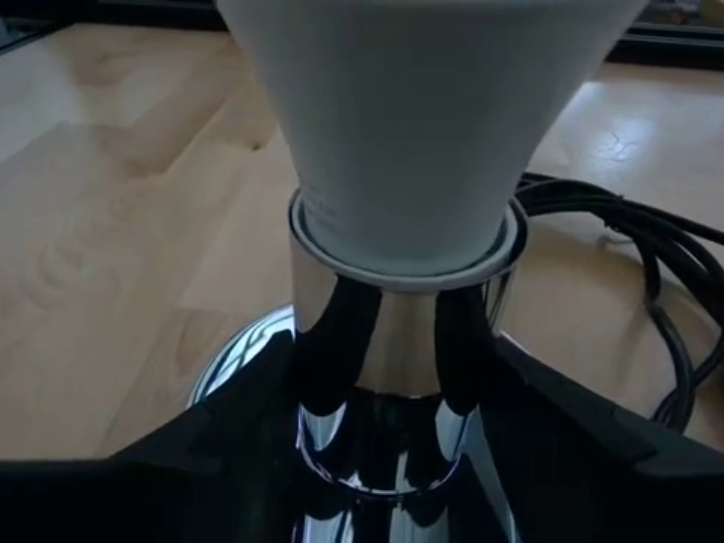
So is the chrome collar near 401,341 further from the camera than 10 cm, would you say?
no
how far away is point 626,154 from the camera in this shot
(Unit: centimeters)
approx. 30.8 cm
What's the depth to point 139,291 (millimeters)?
approx. 174 mm
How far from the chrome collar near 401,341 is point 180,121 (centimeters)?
approx. 28.7 cm
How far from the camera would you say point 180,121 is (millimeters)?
approx. 314 mm
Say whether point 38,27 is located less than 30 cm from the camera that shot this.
no
